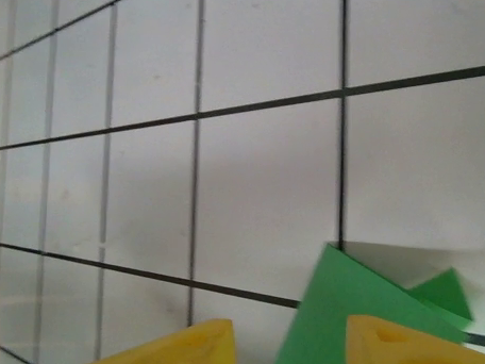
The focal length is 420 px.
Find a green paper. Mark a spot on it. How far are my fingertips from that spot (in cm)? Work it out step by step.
Where the fingertips would meet: at (288, 339), depth ≈ 9.3 cm
Green paper: at (441, 292), depth ≈ 16.1 cm
Ahead = object depth - fingertip depth = 16.1 - 9.3 = 6.8 cm
Right of the fingertips ≈ 6.1 cm
Down from the fingertips ≈ 0.7 cm
Distance = sqrt(ahead^2 + right^2 + down^2) = sqrt(6.8^2 + 6.1^2 + 0.7^2) = 9.2 cm
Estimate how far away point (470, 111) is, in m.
0.160
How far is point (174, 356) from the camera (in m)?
0.073
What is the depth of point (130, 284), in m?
0.286
